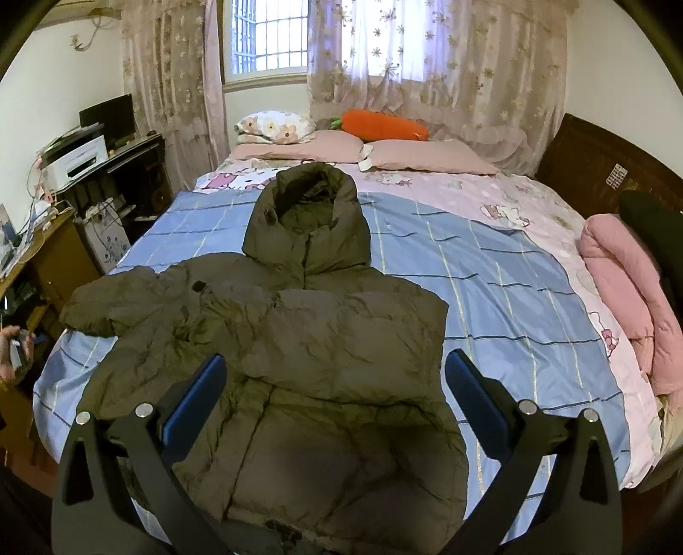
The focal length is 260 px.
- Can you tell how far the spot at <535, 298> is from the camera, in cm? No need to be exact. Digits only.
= 50
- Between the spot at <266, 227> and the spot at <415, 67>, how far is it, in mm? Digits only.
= 1303
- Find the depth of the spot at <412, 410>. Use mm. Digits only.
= 300
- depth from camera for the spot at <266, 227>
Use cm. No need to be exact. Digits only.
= 54
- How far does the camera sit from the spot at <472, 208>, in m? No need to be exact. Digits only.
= 0.84
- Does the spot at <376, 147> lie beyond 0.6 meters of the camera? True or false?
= True
